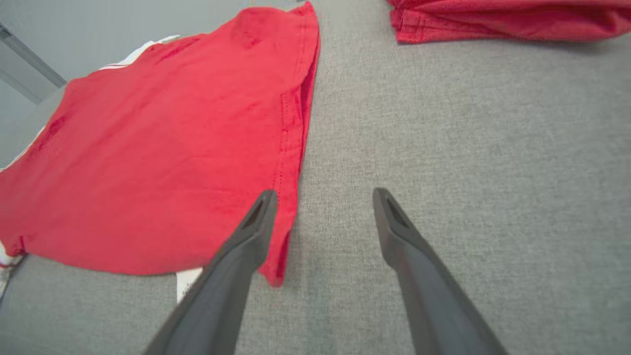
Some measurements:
> Find the distance between point 116,266 and point 241,81. (in cm)
~18.0 cm
> Is point 340,260 nearer than 20 cm to the camera or not? Yes or no?
Yes
> Point 342,32 is it farther from camera than point 577,230? Yes or no?
Yes
> the depth at point 241,81? (in cm)
~22.9 cm
> Find the real distance, not the image one, between point 476,235 and point 577,230. (in cm)
~4.2 cm
> How far from the camera would you say point 52,229 is? (in cm)
~20.2 cm
> Estimate the distance between the camera and point 476,235. (in cm)
~11.6 cm
